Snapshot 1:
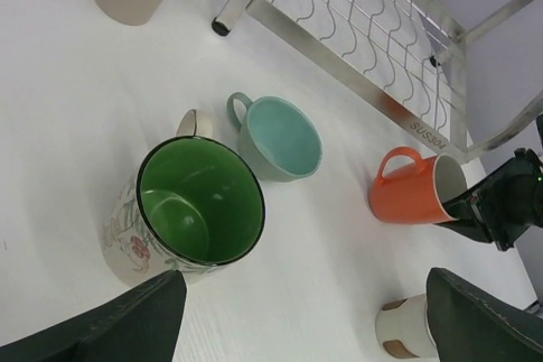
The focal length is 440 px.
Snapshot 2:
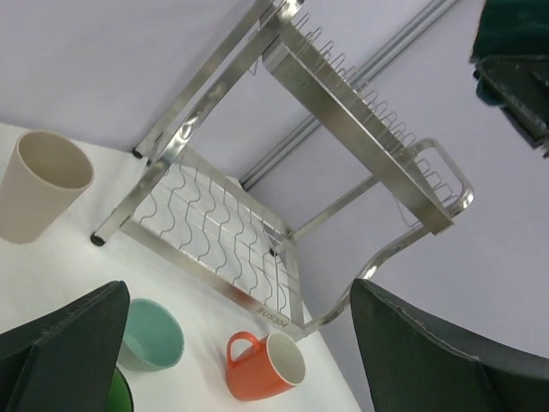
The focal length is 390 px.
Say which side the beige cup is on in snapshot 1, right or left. right
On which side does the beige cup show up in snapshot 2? left
